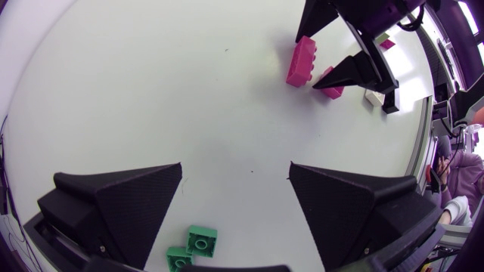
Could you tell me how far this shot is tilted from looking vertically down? Around 8 deg
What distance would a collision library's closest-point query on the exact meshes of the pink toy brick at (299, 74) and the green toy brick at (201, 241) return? Around 19.3 centimeters
